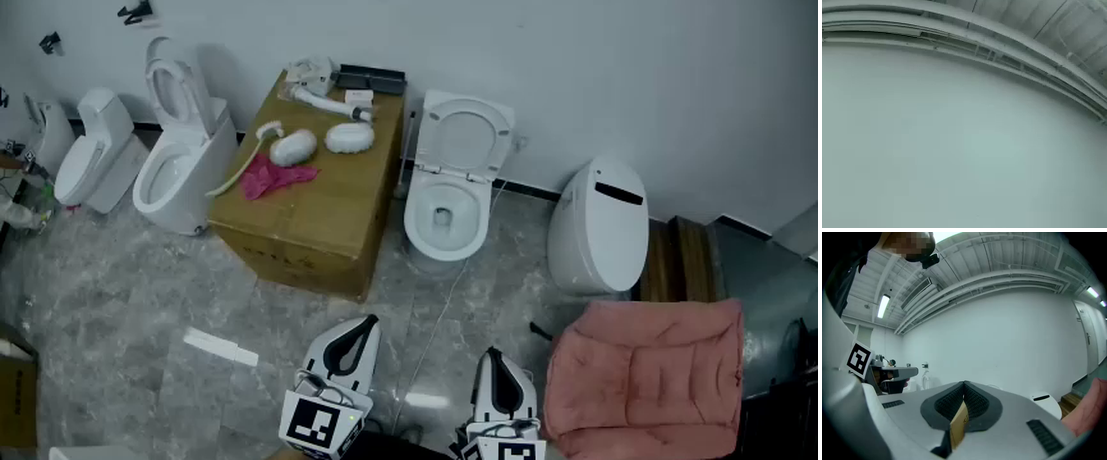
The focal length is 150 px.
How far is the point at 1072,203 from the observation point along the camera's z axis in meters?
1.153

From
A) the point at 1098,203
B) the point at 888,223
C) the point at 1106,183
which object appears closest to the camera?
the point at 888,223

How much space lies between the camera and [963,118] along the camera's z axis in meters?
1.392

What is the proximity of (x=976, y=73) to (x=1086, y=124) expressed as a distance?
188.2cm

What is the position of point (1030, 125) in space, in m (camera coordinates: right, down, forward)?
(0.731, 0.103, 1.539)

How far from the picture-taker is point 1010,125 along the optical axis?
58.05 inches

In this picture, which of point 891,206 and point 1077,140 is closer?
point 891,206

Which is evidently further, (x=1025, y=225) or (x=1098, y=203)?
(x=1098, y=203)

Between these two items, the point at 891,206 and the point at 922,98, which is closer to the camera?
the point at 891,206

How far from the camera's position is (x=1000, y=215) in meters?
0.994

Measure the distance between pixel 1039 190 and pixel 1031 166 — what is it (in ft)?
0.881

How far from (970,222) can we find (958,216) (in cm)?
9.9

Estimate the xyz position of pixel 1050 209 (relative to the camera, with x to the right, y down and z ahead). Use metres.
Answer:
(0.841, 0.947, 1.075)

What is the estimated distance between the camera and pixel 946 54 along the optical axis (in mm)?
1764

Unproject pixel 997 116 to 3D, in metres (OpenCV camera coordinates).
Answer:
(0.322, 0.022, 1.487)

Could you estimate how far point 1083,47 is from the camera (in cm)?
158.6

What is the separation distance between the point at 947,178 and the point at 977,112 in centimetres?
68.3

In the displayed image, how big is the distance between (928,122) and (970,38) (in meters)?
0.879

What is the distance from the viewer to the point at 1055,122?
167.3 centimetres

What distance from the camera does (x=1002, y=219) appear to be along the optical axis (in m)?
0.977

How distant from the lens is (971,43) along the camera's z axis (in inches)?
67.75

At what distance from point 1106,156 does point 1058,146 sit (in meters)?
1.334

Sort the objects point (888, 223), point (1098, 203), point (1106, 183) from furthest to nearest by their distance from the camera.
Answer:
point (1106, 183) > point (1098, 203) > point (888, 223)
